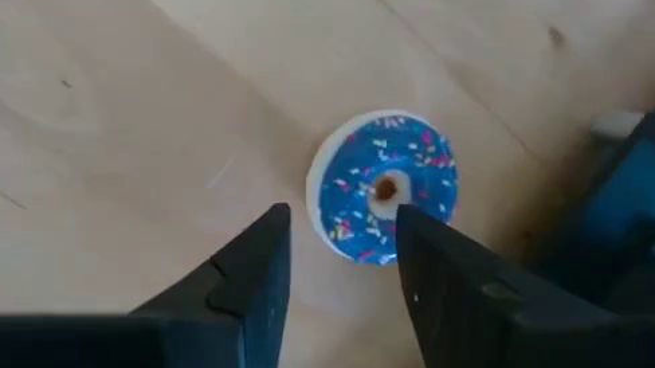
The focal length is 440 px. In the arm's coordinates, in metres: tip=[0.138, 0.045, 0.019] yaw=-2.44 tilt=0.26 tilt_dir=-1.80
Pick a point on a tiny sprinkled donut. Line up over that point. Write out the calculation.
Tiny sprinkled donut: at (384, 168)
Spot straight below the gripper: (333, 201)
Gap right in the picture: about 0.016 m
Gap up in the picture: about 0.009 m
Picture right, in the arm's axes = (cos(yaw), sin(yaw)) = (cos(-2.44), sin(-2.44)) = (-0.764, -0.645)
Picture up, in the arm's axes = (-sin(yaw), cos(yaw)) = (0.645, -0.764)
Move = gap right * picture right + gap up * picture up = 0.016 * (-0.764, -0.645) + 0.009 * (0.645, -0.764) = (-0.006, -0.017) m
Target = tip + move = (0.138, 0.045) + (-0.006, -0.017) = (0.132, 0.028) m
Distance to move = sqrt((-0.006)^2 + (-0.017)^2) = 0.018 m
Lined up before moving (within 0.02 m)? 0.018 < 0.02, so yes
